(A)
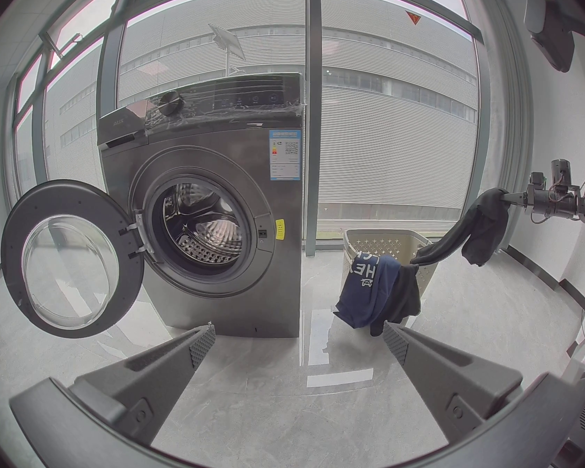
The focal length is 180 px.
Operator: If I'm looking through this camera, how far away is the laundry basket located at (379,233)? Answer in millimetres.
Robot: 785
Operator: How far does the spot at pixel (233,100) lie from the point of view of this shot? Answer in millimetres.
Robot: 320
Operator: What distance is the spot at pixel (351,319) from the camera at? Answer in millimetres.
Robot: 591
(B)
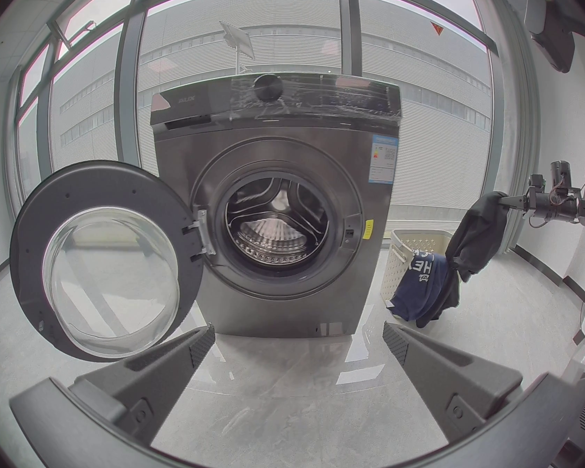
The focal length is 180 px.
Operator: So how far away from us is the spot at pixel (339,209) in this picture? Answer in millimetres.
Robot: 438
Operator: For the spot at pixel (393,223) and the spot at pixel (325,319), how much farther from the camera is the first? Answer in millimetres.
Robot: 713
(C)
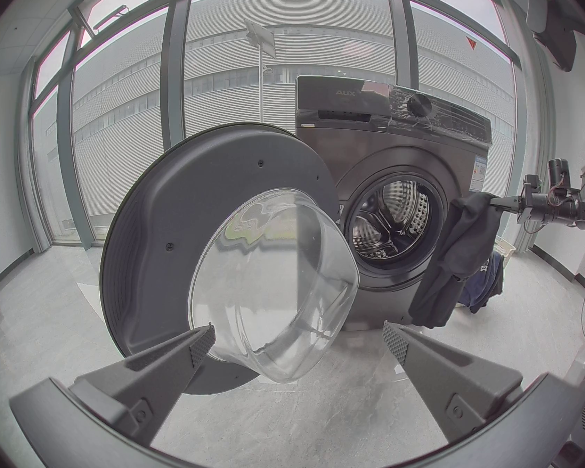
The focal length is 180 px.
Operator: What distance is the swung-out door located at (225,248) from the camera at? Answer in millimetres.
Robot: 191
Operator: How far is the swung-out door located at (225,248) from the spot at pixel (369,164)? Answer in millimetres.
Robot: 388
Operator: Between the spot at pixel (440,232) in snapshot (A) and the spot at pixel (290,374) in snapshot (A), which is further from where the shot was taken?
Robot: spot at pixel (440,232) in snapshot (A)
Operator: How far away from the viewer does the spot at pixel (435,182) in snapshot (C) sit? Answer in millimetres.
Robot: 410
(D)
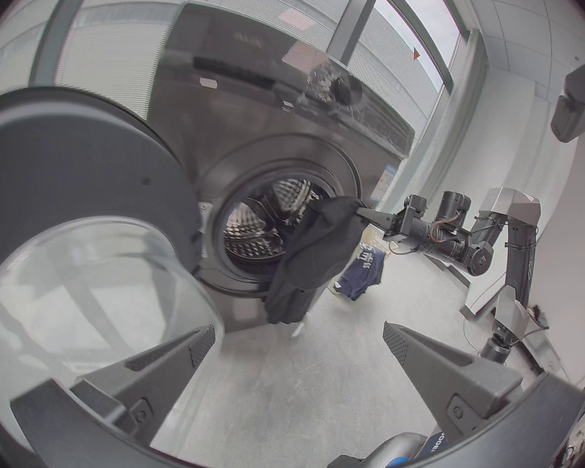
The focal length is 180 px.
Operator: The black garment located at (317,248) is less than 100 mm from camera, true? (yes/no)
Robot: no
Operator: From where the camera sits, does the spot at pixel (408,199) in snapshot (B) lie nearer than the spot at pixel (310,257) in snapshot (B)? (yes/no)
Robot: no
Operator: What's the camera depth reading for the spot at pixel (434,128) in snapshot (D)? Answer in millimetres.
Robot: 1353
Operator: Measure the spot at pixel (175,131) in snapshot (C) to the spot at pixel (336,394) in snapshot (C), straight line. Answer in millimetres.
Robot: 1554
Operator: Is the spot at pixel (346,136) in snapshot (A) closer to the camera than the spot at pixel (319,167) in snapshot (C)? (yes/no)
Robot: no
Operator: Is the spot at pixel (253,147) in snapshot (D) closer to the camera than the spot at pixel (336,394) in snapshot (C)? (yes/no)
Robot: yes
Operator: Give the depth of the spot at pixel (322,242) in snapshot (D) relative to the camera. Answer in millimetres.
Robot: 352
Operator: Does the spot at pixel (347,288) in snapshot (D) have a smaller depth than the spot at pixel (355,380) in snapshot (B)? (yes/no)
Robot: no
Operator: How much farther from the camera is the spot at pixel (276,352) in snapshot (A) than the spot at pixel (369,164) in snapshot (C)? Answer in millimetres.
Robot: 212
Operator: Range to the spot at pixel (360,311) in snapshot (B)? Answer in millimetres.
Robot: 591
